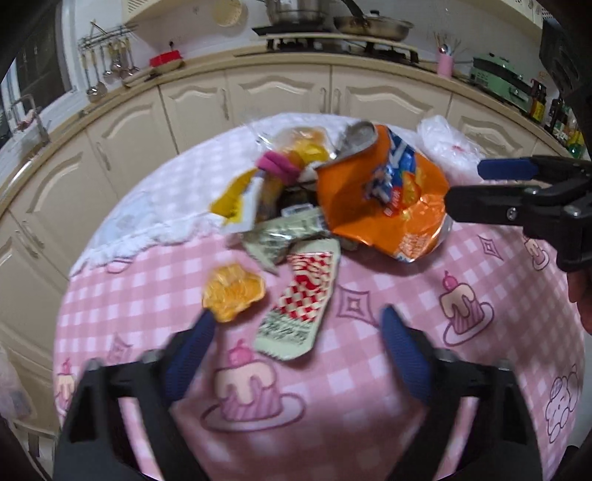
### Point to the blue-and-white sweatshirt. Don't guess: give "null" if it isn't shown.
null

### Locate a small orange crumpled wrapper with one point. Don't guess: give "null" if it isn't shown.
(233, 296)

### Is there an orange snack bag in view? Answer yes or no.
yes

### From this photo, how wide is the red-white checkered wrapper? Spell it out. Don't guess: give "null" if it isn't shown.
one inch

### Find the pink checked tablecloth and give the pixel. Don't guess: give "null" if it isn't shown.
(370, 370)

